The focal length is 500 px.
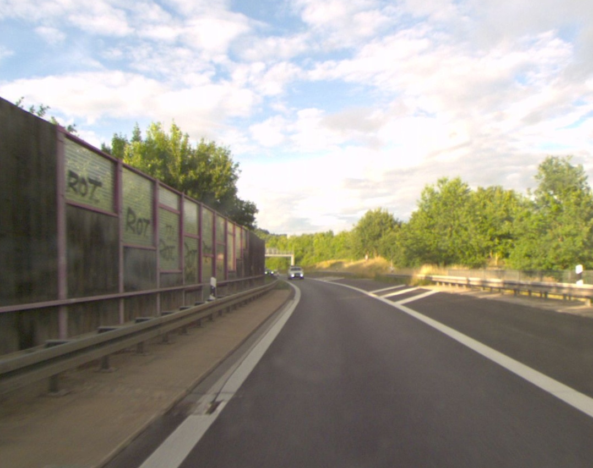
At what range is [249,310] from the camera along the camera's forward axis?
59.5 feet

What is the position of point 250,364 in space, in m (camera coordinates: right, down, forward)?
(-0.75, 2.31, 8.70)

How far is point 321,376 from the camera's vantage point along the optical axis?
24.4 feet

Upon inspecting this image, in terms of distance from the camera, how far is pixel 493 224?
187 feet

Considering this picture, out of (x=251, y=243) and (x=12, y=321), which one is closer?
(x=12, y=321)

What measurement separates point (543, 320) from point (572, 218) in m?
21.4

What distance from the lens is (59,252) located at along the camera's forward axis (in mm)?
7117

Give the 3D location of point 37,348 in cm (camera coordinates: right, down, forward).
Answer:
(-321, 147, 652)

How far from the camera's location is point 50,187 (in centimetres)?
705

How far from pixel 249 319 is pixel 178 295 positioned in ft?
10.7

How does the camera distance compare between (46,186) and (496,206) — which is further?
(496,206)

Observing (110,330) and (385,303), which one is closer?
(110,330)

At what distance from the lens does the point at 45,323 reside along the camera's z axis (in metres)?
6.73

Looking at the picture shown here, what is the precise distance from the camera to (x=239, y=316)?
16064 mm

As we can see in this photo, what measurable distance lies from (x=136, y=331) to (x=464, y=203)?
1628 inches

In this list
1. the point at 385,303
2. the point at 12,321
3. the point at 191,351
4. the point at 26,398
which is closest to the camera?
the point at 26,398

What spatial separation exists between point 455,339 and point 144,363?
5.61 m

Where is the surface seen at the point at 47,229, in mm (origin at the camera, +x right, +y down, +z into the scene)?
(-3176, -37, 6862)

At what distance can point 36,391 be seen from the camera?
5.03m

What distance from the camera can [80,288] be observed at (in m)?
7.66

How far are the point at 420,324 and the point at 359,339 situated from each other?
5.72 feet

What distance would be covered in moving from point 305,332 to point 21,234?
7649 mm

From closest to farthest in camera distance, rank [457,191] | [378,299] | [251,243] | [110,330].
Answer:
[110,330]
[378,299]
[251,243]
[457,191]
